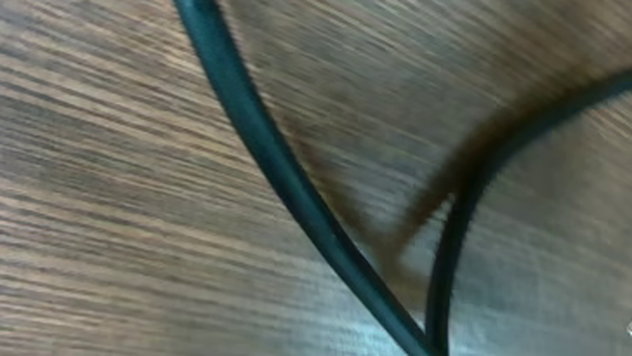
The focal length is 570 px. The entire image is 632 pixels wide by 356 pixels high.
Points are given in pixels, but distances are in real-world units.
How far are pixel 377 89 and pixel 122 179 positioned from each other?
5.1 centimetres

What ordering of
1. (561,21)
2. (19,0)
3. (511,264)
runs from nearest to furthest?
(19,0), (561,21), (511,264)

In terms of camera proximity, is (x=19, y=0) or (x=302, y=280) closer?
(x=19, y=0)

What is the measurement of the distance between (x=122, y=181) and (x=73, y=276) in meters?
0.02

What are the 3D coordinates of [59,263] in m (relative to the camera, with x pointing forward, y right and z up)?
(0.110, -0.047, -0.016)

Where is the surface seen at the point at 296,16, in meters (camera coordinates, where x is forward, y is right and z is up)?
(0.102, -0.003, 0.029)

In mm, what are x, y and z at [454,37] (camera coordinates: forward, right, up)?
(112, 28, 28)

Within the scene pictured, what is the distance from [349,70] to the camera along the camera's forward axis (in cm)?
10.9

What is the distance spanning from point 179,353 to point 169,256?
0.081 ft

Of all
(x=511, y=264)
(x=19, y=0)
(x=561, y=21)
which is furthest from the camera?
(x=511, y=264)

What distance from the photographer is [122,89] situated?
0.10 metres

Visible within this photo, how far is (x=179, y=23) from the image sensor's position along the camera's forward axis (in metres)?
0.10

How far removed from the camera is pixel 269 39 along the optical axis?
0.338ft

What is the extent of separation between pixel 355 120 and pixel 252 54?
0.079 ft

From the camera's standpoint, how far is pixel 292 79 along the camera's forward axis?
0.11 m

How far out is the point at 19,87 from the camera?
0.10 metres

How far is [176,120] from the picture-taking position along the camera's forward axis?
0.10 m

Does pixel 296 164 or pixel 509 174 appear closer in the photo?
pixel 296 164

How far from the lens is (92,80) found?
0.323 ft

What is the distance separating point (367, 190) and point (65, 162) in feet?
0.19

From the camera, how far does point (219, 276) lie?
120 mm

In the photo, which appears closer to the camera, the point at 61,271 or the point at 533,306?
the point at 61,271

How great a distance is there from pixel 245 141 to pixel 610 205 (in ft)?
0.33
